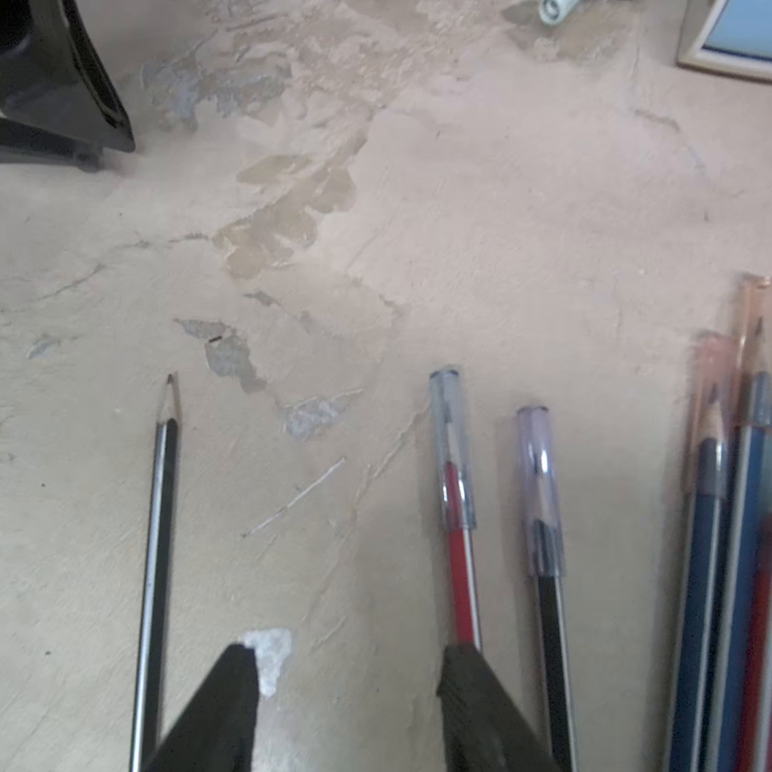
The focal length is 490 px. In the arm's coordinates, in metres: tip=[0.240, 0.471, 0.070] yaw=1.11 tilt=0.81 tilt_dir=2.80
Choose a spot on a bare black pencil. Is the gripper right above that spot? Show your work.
Bare black pencil: at (157, 573)
Going straight down, the gripper lands at: (373, 649)
Error right in the picture ≈ -0.069 m
Error up in the picture ≈ 0.019 m
Picture right, in the arm's axes = (cos(yaw), sin(yaw)) = (cos(1.11), sin(1.11)) = (0.445, 0.896)
Picture up, in the arm's axes = (-sin(yaw), cos(yaw)) = (-0.896, 0.445)
Move = error right × picture right + error up × picture up = -0.069 × (0.445, 0.896) + 0.019 × (-0.896, 0.445) = (-0.048, -0.053) m
Target = tip + move = (0.240, 0.471) + (-0.048, -0.053) = (0.192, 0.418) m
Distance to move = √((-0.048)² + (-0.053)²) = 0.072 m
Lined up (within 0.02 m)? 0.072 ≥ 0.02, so no
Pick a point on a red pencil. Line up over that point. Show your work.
Red pencil: at (460, 573)
Going straight down, the gripper lands at: (373, 649)
Error right in the picture ≈ 0.026 m
Error up in the picture ≈ 0.021 m
Picture right, in the arm's axes = (cos(yaw), sin(yaw)) = (cos(1.11), sin(1.11)) = (0.445, 0.896)
Picture up, in the arm's axes = (-sin(yaw), cos(yaw)) = (-0.896, 0.445)
Move = error right × picture right + error up × picture up = 0.026 × (0.445, 0.896) + 0.021 × (-0.896, 0.445) = (-0.007, 0.033) m
Target = tip + move = (0.240, 0.471) + (-0.007, 0.033) = (0.233, 0.504) m
Distance to move = √((-0.007)² + 0.033²) = 0.034 m
Lined up before moving (within 0.02 m)? 0.034 ≥ 0.02, so no
